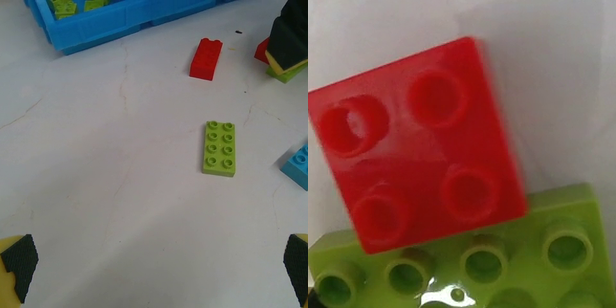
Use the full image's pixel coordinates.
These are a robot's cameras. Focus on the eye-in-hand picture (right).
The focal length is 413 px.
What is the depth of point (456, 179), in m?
0.070
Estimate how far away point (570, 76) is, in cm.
8.2
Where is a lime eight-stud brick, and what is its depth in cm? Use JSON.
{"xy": [466, 294], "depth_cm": 8.9}
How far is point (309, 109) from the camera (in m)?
0.070
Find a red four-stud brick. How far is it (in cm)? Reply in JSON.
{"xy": [414, 142], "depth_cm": 7.0}
